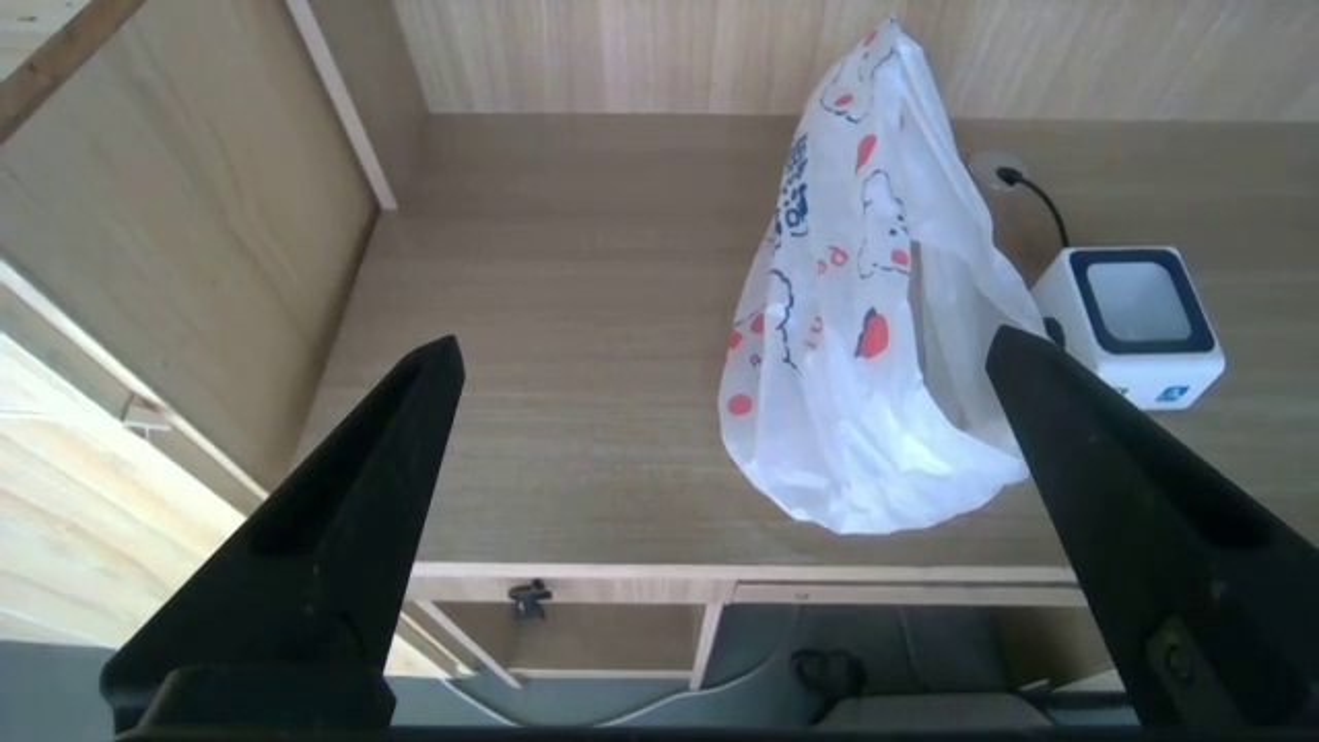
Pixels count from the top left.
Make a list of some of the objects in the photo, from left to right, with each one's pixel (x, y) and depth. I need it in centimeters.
- small black object: [528, 600]; 49.5 cm
- small black object: [835, 675]; 108.3 cm
- white plastic bag: [856, 394]; 38.9 cm
- white cube device: [1134, 318]; 49.1 cm
- small black object: [1204, 604]; 7.8 cm

